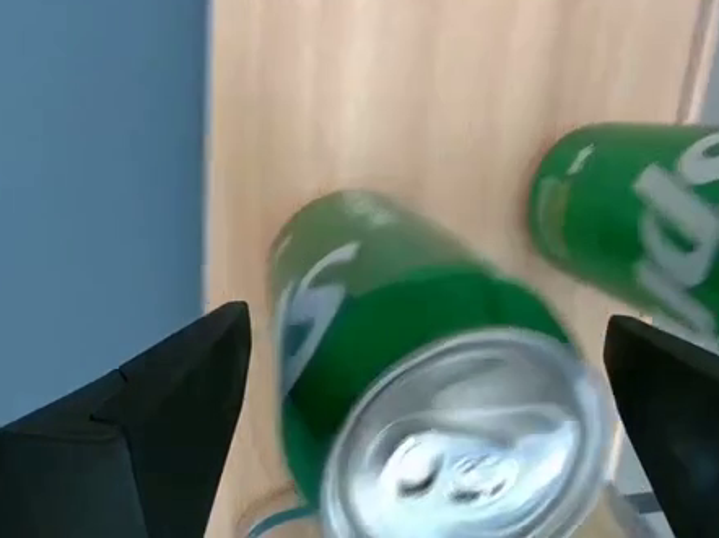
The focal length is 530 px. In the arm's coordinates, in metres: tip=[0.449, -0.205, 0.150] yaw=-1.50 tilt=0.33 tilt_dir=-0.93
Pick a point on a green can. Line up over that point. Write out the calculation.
Green can: pixel (428, 382)
Spot straight below the gripper: (433, 335)
Offset right in the picture ≈ -0.006 m
Offset up in the picture ≈ -0.004 m
Picture right, in the arm's axes = (cos(yaw), sin(yaw)) = (cos(-1.50), sin(-1.50)) = (0.071, -0.997)
Picture up, in the arm's axes = (-sin(yaw), cos(yaw)) = (0.997, 0.071)
Move = offset right × picture right + offset up × picture up = -0.006 × (0.071, -0.997) + (-0.004) × (0.997, 0.071) = (-0.004, 0.006) m
Target = tip + move = (0.449, -0.205) + (-0.004, 0.006) = (0.445, -0.199) m
Length of the move = √((-0.004)² + 0.006²) = 0.007 m
Lined up already (within 0.02 m)? 0.007 < 0.02, so yes
